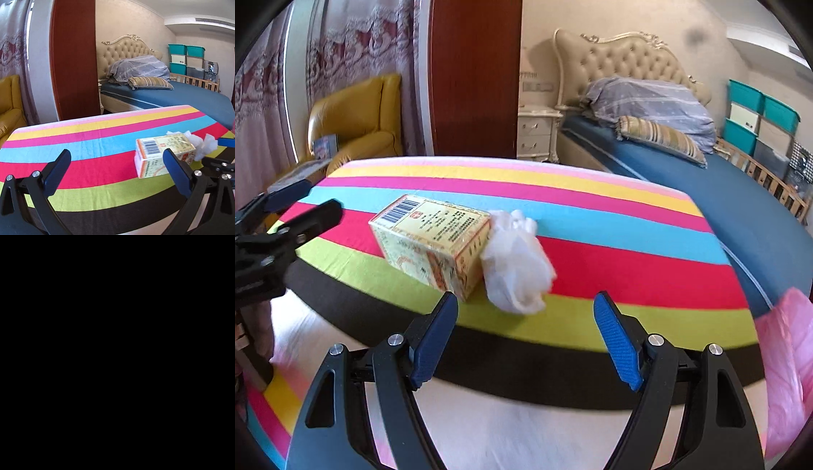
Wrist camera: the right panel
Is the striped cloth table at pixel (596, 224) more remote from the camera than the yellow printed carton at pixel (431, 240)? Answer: Yes
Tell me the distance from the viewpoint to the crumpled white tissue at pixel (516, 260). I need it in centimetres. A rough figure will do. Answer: It's about 14cm away.
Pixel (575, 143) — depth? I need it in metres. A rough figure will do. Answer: 1.50m from the camera.
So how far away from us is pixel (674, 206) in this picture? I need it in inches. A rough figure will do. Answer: 11in.
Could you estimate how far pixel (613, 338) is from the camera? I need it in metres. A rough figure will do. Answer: Pixel (613, 338) sits about 0.09m away.
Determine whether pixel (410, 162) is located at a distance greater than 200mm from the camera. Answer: Yes
